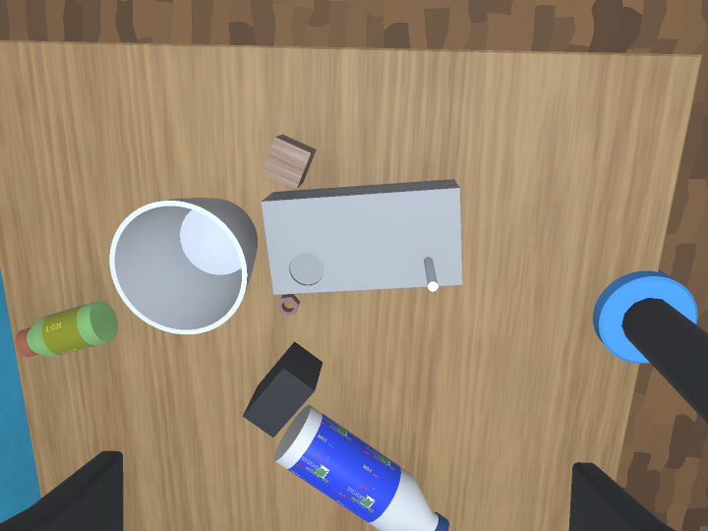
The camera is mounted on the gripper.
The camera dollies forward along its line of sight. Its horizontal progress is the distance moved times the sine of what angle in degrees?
around 18 deg
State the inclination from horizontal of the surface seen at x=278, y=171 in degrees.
around 0 deg
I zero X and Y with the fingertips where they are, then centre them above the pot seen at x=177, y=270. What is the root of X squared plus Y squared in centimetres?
around 18 centimetres
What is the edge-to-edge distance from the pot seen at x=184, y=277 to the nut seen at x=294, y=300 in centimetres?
around 4 centimetres
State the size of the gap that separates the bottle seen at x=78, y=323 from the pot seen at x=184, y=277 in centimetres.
around 9 centimetres
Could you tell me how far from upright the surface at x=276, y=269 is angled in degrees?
around 90 deg
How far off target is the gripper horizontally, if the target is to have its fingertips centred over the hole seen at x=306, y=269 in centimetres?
around 10 centimetres
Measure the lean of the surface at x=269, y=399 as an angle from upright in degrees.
around 90 deg
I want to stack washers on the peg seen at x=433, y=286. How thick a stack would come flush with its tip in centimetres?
around 7 centimetres
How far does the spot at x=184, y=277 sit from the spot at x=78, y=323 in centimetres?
around 12 centimetres
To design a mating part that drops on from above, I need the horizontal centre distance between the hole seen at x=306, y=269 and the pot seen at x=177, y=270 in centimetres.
around 10 centimetres
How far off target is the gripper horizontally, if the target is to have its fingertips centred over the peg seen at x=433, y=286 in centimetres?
around 7 centimetres
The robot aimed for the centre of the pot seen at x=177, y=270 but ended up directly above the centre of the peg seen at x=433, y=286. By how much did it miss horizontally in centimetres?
around 21 centimetres
